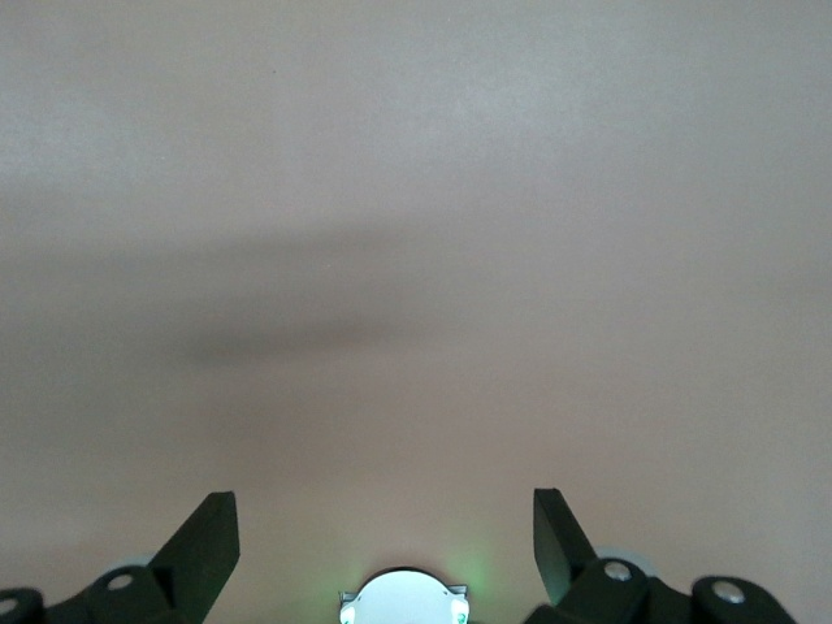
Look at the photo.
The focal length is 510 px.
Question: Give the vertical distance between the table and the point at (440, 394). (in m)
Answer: 0.000m

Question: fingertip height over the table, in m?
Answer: 0.447m

